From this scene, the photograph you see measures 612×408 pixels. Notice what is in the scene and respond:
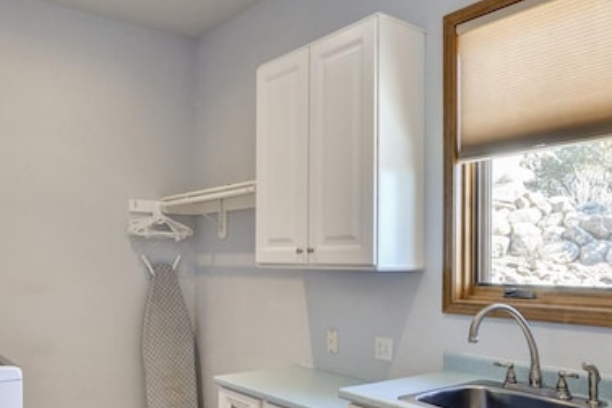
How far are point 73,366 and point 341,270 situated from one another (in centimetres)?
198

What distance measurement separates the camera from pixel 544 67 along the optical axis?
2195 millimetres

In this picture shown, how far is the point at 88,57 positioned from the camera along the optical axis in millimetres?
3886

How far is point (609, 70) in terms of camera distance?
6.59ft

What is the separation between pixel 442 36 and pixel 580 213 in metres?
0.92

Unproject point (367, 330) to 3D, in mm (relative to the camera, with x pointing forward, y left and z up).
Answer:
(2770, -294, -604)

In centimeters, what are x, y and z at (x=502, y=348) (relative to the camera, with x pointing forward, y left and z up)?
(219, -74, -55)

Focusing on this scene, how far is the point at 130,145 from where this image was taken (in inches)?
157

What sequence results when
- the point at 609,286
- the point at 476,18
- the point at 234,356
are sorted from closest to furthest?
the point at 609,286, the point at 476,18, the point at 234,356

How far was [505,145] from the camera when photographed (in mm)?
2283

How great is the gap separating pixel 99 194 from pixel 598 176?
9.59 feet

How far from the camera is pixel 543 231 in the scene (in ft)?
7.50

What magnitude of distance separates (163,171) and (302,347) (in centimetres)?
168

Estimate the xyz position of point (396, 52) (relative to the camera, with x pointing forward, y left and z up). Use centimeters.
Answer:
(247, -37, 61)

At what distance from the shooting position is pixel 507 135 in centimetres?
228

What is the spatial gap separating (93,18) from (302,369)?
8.53 feet

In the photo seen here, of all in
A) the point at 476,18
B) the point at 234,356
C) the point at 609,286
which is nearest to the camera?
the point at 609,286

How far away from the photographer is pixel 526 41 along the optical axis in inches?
88.9

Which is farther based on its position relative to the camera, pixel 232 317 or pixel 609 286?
pixel 232 317

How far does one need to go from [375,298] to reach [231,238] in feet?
4.44

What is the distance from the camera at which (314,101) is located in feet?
8.75

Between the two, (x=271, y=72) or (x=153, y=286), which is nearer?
(x=271, y=72)

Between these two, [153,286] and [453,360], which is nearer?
[453,360]
